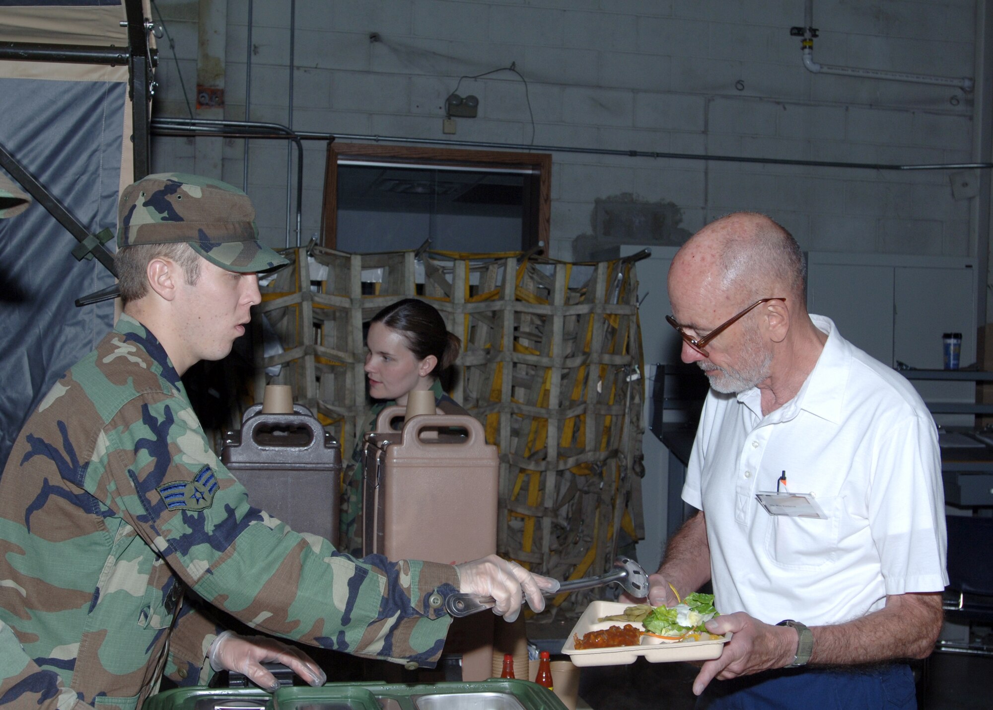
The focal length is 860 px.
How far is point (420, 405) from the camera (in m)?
2.312
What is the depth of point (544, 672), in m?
2.189
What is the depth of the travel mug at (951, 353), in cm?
554.7
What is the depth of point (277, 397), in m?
2.469
